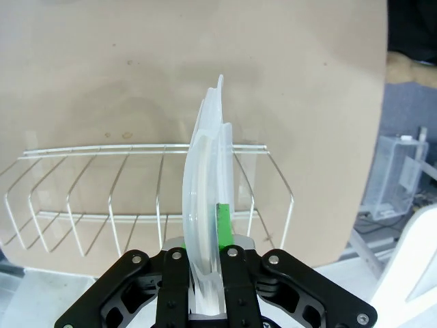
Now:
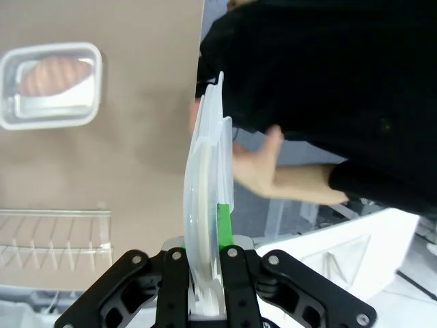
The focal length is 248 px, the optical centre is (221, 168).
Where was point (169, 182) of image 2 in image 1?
[360, 99]
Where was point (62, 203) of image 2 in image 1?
[169, 131]
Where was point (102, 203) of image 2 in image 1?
[250, 131]
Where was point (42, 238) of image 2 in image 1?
[124, 200]
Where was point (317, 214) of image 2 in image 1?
[418, 180]
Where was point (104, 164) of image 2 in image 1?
[257, 57]
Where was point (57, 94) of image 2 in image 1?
out of view
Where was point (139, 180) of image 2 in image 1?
[317, 91]
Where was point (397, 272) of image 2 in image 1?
out of view
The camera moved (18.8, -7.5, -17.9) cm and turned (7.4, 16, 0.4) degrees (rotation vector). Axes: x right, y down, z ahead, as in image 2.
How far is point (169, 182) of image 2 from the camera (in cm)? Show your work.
In image 1: (360, 99)
Lens distortion: too large to triangulate
Estimated depth: about 47.8 cm
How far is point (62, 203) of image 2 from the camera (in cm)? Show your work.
In image 1: (169, 131)
Lens distortion: too large to triangulate
Estimated depth: about 41.3 cm
